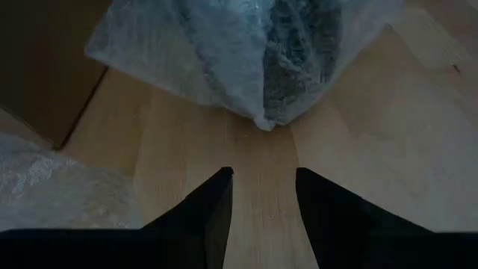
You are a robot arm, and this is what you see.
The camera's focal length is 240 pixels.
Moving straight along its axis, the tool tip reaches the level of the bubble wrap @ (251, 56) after 3.7 centimetres.
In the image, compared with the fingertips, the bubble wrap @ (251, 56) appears higher.
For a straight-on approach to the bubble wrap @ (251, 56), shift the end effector 0.5 centimetres to the left and 5.2 centimetres up.
